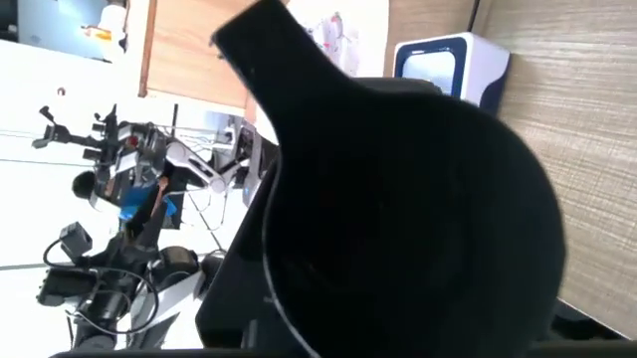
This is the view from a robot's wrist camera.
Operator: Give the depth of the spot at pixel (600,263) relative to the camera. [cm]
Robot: 24.3 cm
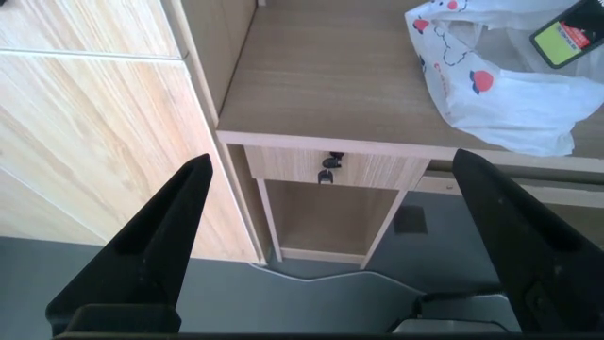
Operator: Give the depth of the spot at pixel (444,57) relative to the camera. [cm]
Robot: 40.0 cm
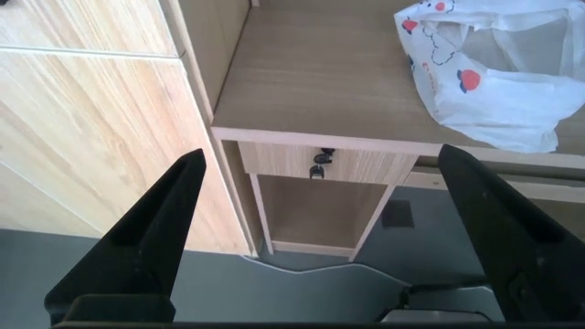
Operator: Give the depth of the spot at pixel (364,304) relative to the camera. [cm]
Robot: 96.1 cm
